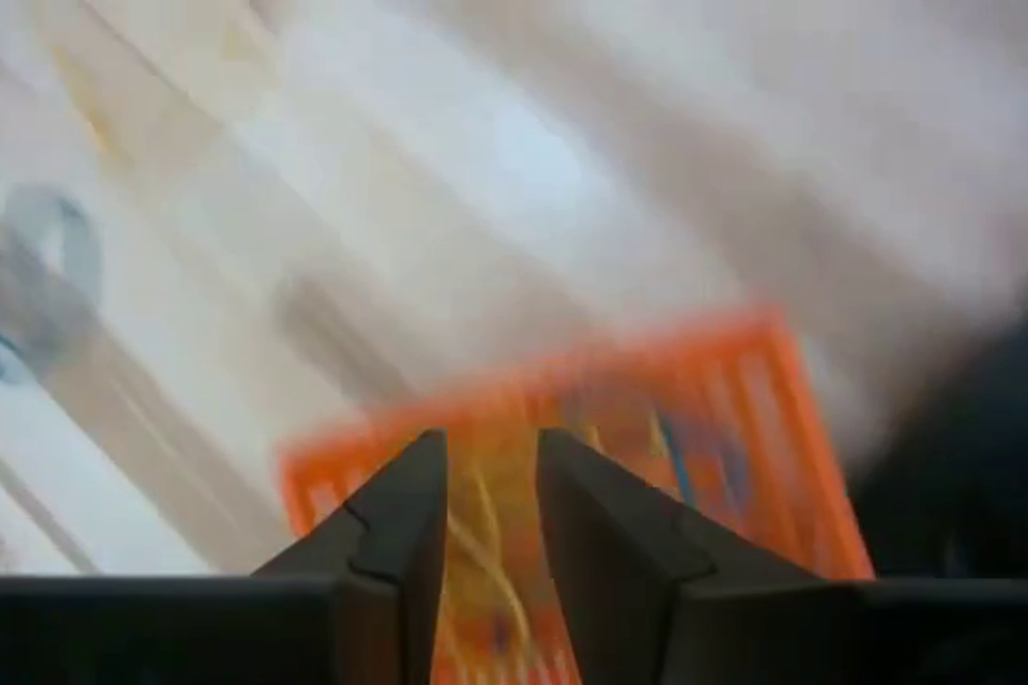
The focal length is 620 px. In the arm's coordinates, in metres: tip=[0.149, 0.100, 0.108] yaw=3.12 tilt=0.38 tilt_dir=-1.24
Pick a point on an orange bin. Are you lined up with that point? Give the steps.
Orange bin: pixel (718, 373)
Spot straight below the gripper: (509, 394)
Offset right in the picture ≈ 0.073 m
Offset up in the picture ≈ 0.009 m
Picture right, in the arm's axes = (cos(yaw), sin(yaw)) = (cos(3.12), sin(3.12)) = (-1.000, 0.022)
Picture up, in the arm's axes = (-sin(yaw), cos(yaw)) = (-0.022, -1.000)
Move = offset right × picture right + offset up × picture up = 0.073 × (-1.000, 0.022) + 0.009 × (-0.022, -1.000) = (-0.073, -0.007) m
Target = tip + move = (0.149, 0.100) + (-0.073, -0.007) = (0.076, 0.093) m
Distance to move = √((-0.073)² + (-0.007)²) = 0.073 m
Lined up (within 0.02 m)? 0.073 ≥ 0.02, so no
